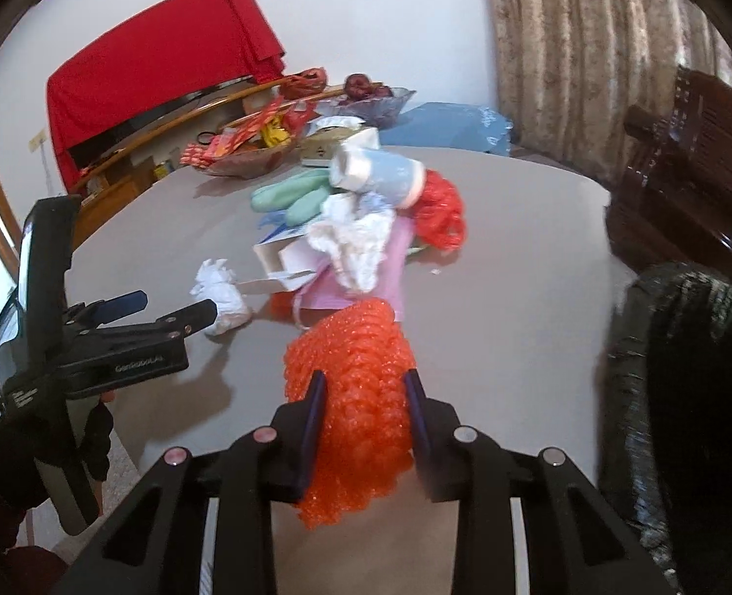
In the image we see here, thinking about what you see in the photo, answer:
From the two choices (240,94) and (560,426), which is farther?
(240,94)

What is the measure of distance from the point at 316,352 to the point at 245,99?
4.611ft

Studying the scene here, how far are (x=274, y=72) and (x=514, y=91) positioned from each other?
1.76m

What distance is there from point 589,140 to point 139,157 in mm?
2760

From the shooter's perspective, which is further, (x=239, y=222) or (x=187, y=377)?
(x=239, y=222)

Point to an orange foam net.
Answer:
(354, 373)

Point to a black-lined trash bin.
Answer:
(682, 402)

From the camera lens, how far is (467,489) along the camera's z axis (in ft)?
0.20

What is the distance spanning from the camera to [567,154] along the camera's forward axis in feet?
5.03

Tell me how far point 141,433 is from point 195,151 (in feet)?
1.83

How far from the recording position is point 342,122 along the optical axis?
0.45 m

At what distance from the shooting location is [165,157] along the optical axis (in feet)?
4.34

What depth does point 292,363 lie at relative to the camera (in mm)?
147

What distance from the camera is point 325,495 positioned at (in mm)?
89

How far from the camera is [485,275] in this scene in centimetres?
23.5

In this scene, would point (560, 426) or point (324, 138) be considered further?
point (324, 138)

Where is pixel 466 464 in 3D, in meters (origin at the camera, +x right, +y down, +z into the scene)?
(0.027, 0.044, 0.067)

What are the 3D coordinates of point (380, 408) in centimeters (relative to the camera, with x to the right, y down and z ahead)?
(0.5, 3.9, 10.0)

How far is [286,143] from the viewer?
0.47 metres
